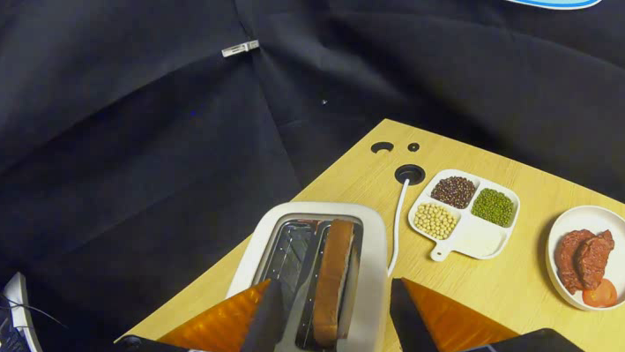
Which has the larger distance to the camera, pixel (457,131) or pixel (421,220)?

pixel (457,131)

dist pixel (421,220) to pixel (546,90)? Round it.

35 cm

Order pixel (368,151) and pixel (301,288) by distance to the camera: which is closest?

pixel (301,288)

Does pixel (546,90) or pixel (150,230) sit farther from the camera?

pixel (150,230)

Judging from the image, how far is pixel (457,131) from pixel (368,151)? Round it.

21 cm

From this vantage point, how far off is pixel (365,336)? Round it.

17 cm

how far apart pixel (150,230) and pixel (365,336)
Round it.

78 cm

